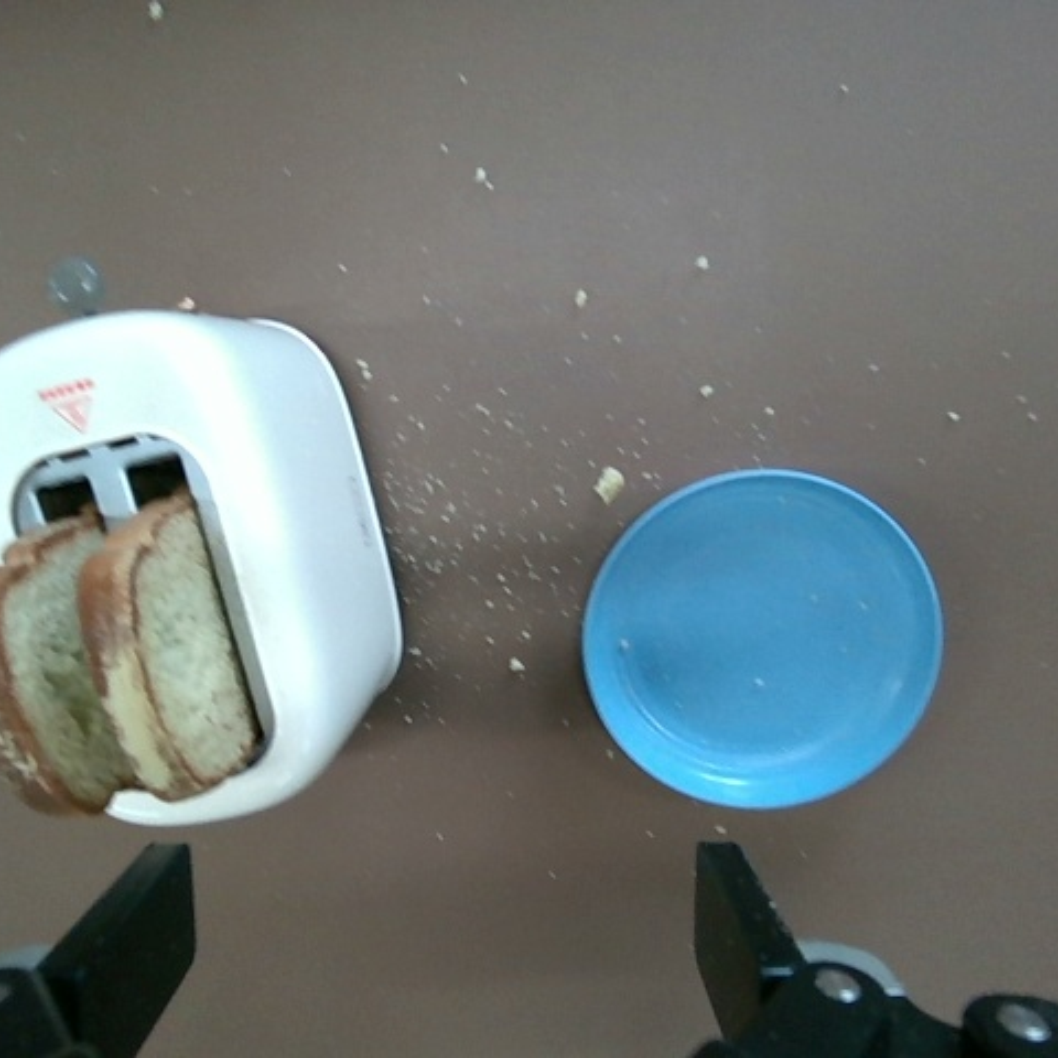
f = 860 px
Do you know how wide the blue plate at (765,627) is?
19.8 cm or so.
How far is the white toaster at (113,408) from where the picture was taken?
Roughly 34.1 cm from the viewpoint.
